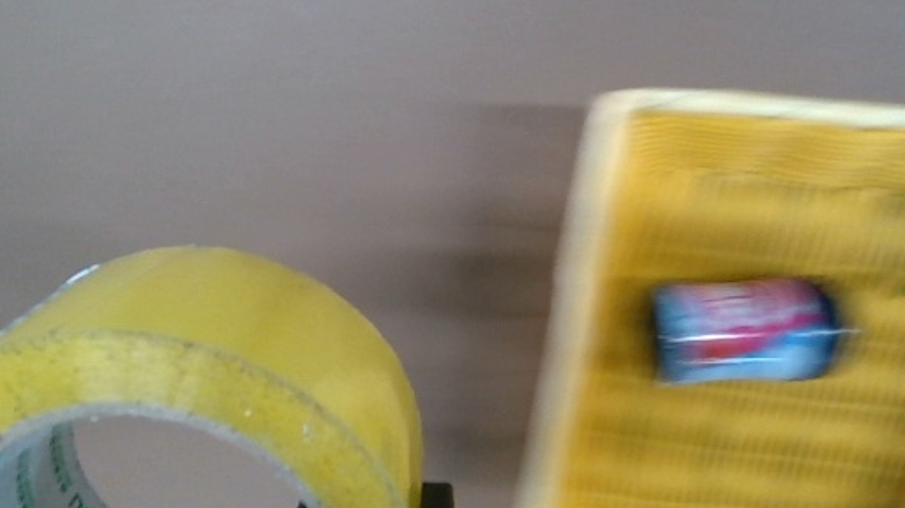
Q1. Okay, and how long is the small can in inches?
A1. close to 3.1 inches

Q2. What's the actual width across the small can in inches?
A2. roughly 1.7 inches

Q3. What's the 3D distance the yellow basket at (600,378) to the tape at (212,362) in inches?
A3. ~10.7 inches

